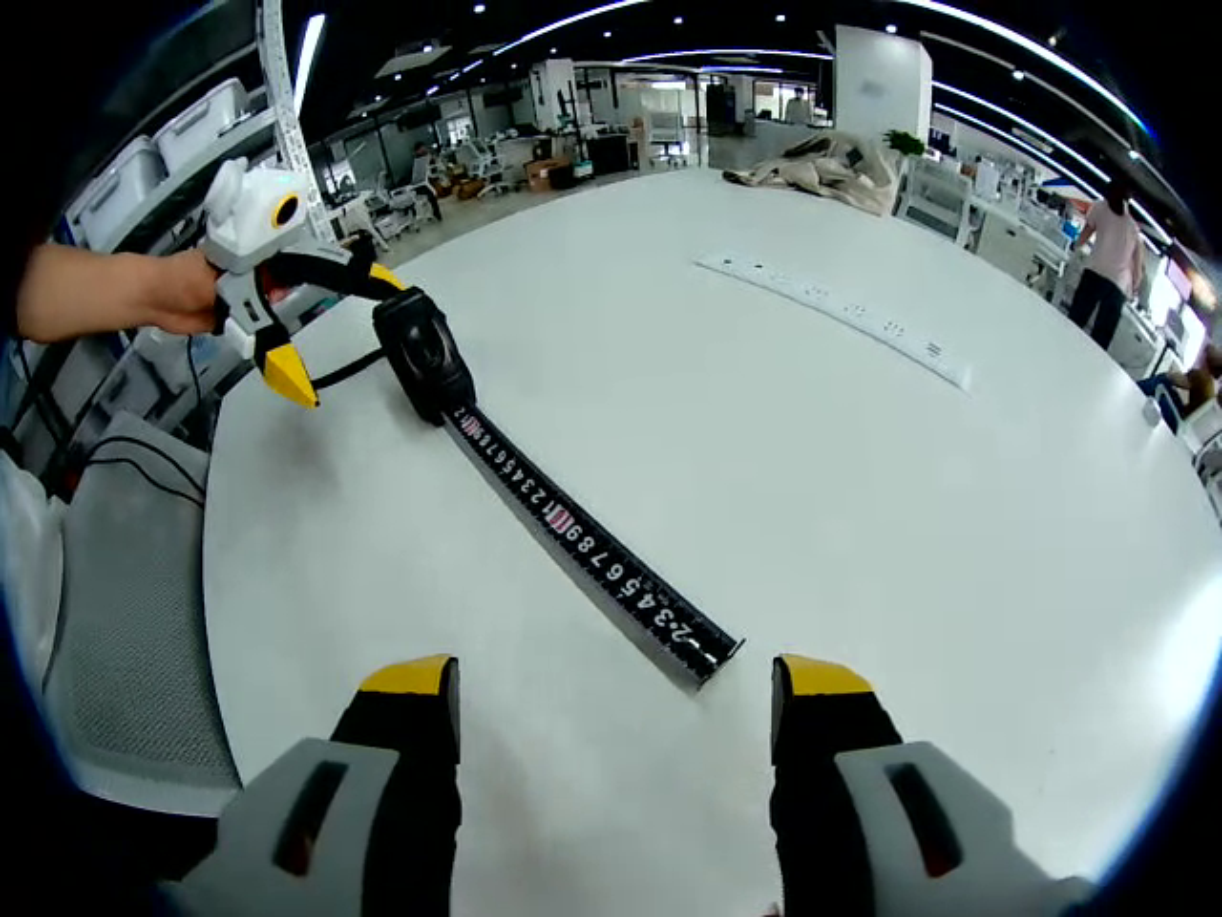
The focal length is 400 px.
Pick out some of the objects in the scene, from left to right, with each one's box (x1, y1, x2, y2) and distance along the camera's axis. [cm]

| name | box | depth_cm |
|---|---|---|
| office chair | [395, 155, 433, 224] | 325.0 |
| office chair | [456, 139, 508, 197] | 364.4 |
| cardboard box | [525, 159, 569, 191] | 353.5 |
| office chair | [647, 111, 687, 168] | 390.3 |
| white power strip | [695, 254, 968, 392] | 29.1 |
| beige cloth | [724, 130, 897, 216] | 63.1 |

